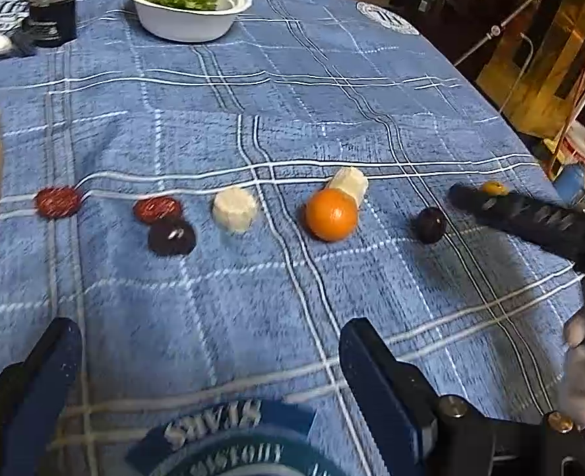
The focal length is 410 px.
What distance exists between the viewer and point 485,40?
1827 millimetres

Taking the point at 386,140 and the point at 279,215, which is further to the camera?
the point at 386,140

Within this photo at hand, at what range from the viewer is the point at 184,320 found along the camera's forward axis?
0.222 meters

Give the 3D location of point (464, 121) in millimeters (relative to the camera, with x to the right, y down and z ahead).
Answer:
(227, -142, 475)

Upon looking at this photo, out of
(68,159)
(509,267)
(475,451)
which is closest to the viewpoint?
(475,451)

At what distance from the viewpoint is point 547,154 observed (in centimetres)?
195.0

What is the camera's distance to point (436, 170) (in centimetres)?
39.5

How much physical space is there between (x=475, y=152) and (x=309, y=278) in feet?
0.993

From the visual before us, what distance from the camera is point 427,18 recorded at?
286.6 cm

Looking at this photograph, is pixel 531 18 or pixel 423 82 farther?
pixel 531 18

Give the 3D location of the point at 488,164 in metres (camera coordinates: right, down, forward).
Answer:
(0.236, -0.082, 0.436)

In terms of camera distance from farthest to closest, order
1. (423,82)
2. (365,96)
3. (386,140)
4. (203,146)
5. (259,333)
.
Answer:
(423,82)
(365,96)
(386,140)
(203,146)
(259,333)

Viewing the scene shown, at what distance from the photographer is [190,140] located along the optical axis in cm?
30.2

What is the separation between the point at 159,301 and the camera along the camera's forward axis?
22.2cm

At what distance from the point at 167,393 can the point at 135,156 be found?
168mm

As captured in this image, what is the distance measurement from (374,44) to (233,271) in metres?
0.462

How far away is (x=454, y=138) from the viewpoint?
0.446 m

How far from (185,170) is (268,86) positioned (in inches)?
6.29

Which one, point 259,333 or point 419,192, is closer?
point 259,333

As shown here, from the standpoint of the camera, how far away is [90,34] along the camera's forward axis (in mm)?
374

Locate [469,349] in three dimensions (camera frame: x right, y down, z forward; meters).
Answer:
(0.131, 0.080, 0.266)

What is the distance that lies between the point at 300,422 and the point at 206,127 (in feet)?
0.749

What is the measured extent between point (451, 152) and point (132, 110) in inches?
13.28
